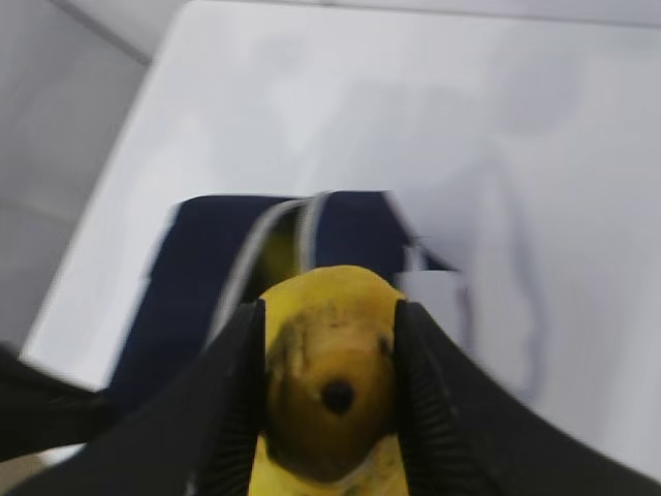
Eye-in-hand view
> Estimate the camera's range to the spot at [226, 121]. Roughly is fine. Spell it out.
Fifty-eight centimetres.
> The spot at [327, 377]: less than 5 centimetres from camera? Answer yes or no.
No.
> How much extra depth does the spot at [599, 189] have over the spot at [454, 374]? Roughly is fine. Spell it out.
Thirty centimetres.
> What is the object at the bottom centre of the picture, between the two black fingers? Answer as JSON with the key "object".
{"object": "yellow-orange rounded item with a dark spot"}
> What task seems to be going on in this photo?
Moving a yellow item into or out of a bag
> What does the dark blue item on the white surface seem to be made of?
Fabric
